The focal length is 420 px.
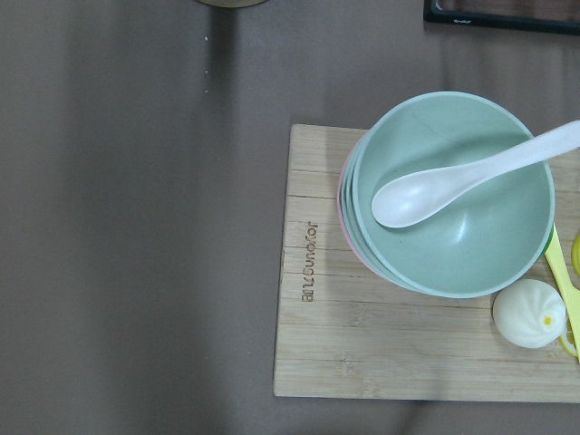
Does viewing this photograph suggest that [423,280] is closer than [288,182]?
Yes

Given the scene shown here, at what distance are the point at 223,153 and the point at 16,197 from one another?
179mm

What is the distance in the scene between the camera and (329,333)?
370mm

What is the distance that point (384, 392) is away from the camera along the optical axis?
0.374 metres

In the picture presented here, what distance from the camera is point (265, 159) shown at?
1.227ft

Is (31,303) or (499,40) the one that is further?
(499,40)

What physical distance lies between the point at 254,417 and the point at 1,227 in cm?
27.3

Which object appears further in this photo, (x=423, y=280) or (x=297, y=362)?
(x=297, y=362)

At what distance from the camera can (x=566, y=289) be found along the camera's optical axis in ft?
1.249

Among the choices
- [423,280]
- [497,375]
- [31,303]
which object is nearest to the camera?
[423,280]

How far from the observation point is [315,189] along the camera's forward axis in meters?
0.369

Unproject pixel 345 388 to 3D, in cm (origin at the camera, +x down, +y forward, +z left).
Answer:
(15.2, 37.1, -4.8)

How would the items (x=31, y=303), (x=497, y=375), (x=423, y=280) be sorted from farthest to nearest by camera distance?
1. (x=497, y=375)
2. (x=31, y=303)
3. (x=423, y=280)

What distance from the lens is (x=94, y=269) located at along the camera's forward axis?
361 millimetres

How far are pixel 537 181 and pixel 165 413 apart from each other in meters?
0.350

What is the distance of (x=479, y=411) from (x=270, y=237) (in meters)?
0.252

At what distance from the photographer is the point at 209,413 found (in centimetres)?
36.7

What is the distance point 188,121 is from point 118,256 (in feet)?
0.434

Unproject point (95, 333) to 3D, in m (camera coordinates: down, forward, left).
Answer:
(0.101, 0.361, 0.169)

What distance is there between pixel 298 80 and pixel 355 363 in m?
0.259

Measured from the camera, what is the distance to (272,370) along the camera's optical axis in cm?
37.2

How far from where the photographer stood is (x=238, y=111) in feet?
1.222

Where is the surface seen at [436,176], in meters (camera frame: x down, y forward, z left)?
(-0.029, 0.305, -0.106)
